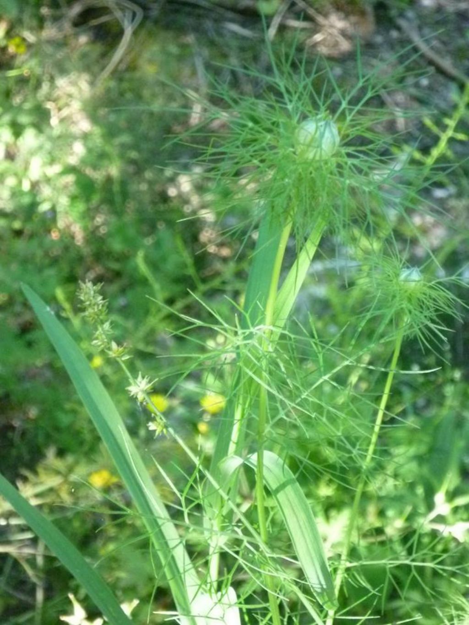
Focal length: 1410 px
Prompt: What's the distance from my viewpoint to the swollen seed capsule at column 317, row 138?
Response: I'd say 0.424 metres.

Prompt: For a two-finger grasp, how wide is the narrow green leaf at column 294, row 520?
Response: 0.009 metres wide.

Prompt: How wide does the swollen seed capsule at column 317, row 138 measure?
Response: Around 0.014 metres, I'd say.

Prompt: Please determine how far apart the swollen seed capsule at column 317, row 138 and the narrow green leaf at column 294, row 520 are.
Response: My estimate is 0.120 metres.

